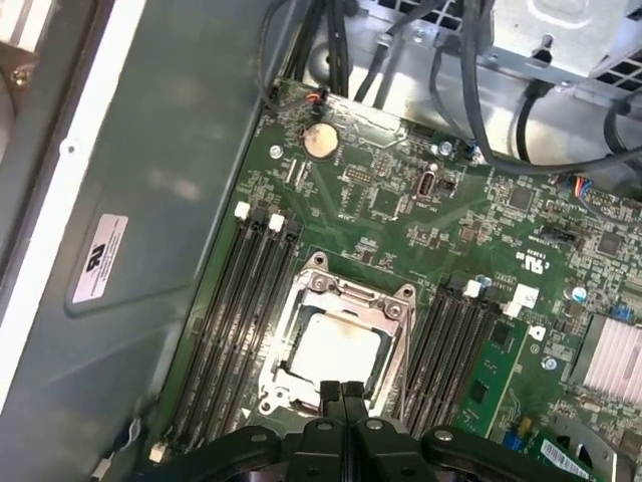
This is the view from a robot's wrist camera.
1. Looking at this photo, what's the depth of the cpu cover at (351, 298)?
23.1 centimetres
2. Tell me the distance between pixel (153, 42) and pixel (597, 442).
23.9 centimetres
3. What's the camera's distance to pixel (153, 42)?
11.9 centimetres
4. Tell which is farther away: pixel (597, 442) or pixel (388, 398).
Pixel (388, 398)
5. Quick one: depth of pixel (377, 46)?
25.3 centimetres
